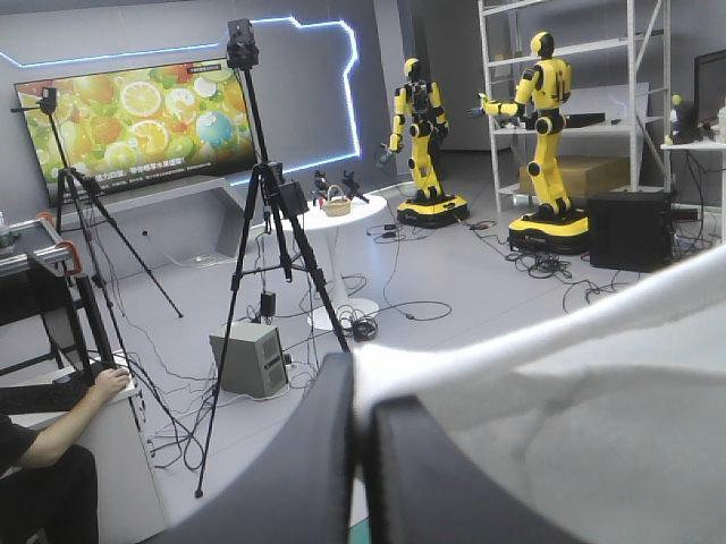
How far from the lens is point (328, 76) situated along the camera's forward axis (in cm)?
599.6

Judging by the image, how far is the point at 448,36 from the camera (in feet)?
19.94

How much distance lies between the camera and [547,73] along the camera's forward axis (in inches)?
148.85

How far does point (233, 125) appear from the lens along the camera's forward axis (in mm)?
5631

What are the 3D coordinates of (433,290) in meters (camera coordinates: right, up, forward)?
(0.511, -0.318, 3.787)

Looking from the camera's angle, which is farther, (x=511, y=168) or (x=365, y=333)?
(x=511, y=168)

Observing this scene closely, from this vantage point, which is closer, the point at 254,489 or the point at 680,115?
the point at 254,489

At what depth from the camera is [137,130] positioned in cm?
515.3

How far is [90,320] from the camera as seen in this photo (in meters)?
1.82

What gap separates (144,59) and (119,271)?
193.8cm

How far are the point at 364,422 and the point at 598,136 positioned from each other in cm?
519.3

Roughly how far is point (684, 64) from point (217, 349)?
147.39 inches

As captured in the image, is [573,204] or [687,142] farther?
[573,204]

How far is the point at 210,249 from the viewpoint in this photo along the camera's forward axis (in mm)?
5616

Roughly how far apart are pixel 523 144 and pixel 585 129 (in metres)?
1.00

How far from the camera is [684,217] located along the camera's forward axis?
3.83 meters

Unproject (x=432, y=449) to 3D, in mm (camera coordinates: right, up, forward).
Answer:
(10, -29, 79)

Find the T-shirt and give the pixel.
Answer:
(590,387)
